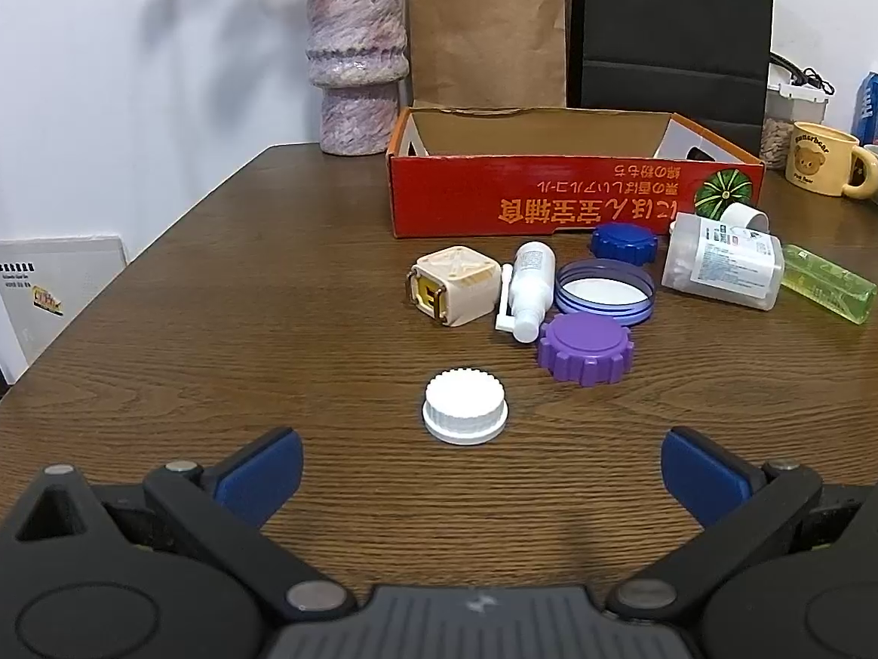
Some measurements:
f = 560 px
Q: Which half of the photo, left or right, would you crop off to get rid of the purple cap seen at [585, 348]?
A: right
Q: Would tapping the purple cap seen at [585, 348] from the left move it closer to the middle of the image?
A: no
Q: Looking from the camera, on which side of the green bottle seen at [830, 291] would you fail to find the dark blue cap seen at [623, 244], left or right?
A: right
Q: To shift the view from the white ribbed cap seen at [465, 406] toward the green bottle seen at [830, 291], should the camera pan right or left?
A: right
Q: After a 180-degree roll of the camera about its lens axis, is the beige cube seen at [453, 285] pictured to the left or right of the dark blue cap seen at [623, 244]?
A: right
